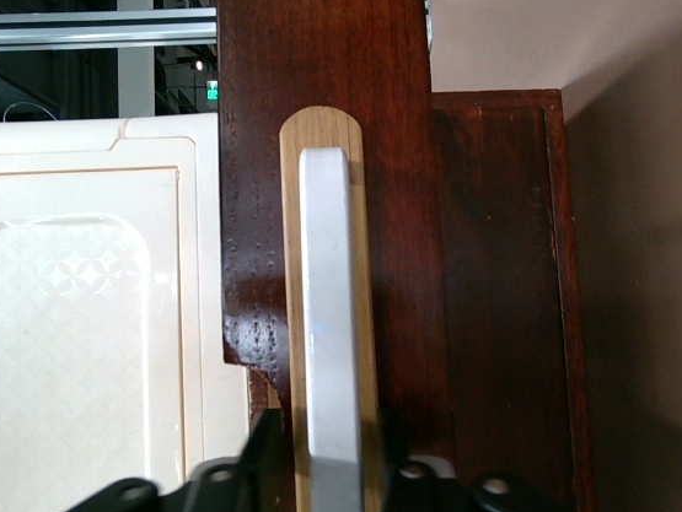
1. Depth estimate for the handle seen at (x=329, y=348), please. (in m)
0.137m
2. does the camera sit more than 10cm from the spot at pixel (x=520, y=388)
yep
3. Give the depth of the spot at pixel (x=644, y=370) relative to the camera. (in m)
0.213m
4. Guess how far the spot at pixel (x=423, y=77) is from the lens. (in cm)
17.1cm
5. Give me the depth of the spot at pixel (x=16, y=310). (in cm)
30.2cm
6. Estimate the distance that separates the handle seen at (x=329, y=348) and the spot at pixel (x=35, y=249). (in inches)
9.9in
